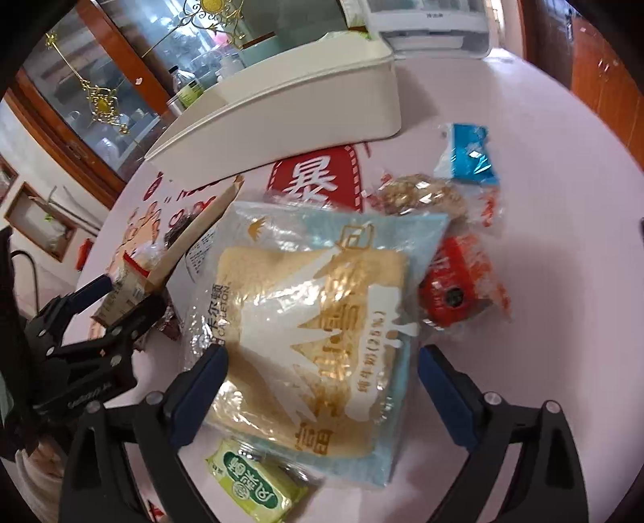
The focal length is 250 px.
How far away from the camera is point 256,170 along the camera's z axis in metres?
0.247

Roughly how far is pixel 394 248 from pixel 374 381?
0.191 feet

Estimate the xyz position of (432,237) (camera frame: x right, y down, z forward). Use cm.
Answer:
(5.2, -1.9, 10.8)

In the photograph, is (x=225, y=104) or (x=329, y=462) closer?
(x=329, y=462)

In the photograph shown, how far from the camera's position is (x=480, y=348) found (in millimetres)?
107

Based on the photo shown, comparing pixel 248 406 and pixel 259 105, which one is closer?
pixel 248 406

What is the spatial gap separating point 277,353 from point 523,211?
181 millimetres

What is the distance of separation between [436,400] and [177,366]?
0.187 m

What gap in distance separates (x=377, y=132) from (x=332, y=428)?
227 millimetres

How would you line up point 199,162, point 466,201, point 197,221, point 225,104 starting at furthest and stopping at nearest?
point 225,104 > point 199,162 > point 197,221 > point 466,201

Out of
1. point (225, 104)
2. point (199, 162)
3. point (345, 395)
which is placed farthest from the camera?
point (225, 104)

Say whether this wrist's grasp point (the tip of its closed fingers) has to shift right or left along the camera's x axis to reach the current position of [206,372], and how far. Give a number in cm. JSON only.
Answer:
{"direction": "left", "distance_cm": 4.6}

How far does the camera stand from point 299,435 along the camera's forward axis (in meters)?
0.089

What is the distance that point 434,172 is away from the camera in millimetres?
167

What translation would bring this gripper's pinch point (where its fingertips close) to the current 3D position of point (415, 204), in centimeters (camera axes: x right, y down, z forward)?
(5.2, -7.8, 0.1)

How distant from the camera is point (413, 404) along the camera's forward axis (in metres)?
0.107

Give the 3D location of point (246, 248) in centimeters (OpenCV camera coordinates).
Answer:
(-3.6, -1.3, 11.2)

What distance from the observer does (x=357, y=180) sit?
7.40 inches

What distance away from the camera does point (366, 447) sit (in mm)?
90

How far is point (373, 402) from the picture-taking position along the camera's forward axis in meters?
0.092

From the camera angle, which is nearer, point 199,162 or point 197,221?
point 197,221

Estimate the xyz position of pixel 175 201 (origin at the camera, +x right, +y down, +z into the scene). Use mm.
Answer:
(-212, -108, 297)

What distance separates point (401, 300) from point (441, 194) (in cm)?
7.5

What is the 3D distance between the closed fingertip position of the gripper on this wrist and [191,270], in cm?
9.0

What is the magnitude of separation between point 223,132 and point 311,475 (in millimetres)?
284

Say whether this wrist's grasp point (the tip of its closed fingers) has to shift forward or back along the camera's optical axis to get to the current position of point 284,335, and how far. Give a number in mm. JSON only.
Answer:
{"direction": "back", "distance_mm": 31}

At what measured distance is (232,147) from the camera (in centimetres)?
21.7
